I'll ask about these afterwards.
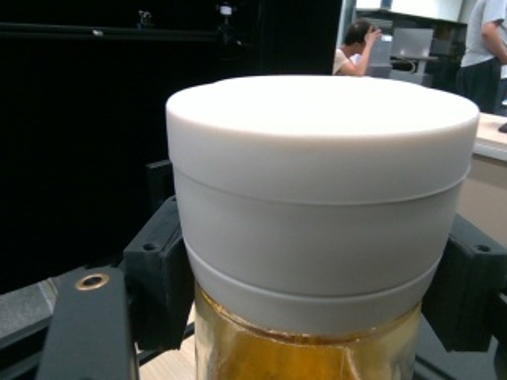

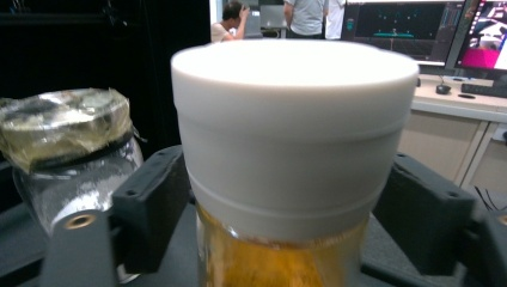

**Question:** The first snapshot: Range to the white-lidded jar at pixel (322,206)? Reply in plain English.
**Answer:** The white-lidded jar at pixel (322,206) sits about 5 centimeters away.

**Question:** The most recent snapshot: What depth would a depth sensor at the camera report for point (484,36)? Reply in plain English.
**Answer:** Somewhere near 136 centimeters.

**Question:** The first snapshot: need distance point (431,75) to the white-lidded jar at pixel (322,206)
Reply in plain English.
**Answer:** Around 551 centimeters, point to point.

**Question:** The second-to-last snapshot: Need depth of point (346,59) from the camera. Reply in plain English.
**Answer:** Looks like 271 centimeters.

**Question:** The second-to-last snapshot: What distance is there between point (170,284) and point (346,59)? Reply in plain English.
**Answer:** Looks like 294 centimeters.

